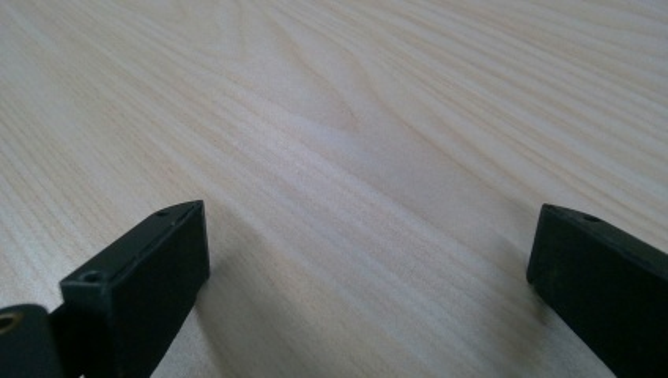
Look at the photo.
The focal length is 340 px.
What's the 3D distance pixel (x=583, y=21) to pixel (x=432, y=202)?

11.5 cm

checking depth order, pixel (x=256, y=153) or pixel (x=296, y=51) nearer the camera?

pixel (x=256, y=153)

Pixel (x=424, y=292) — depth?

9.5 cm

is pixel (x=583, y=21) closer than 9 cm to the camera

nope

Tell me how far into the scene pixel (x=594, y=115) sits, measured from the camera.

12.3 cm

What's the range from the camera to pixel (x=597, y=84)?

13.0 cm

what depth is pixel (x=432, y=202) at

10.8 cm

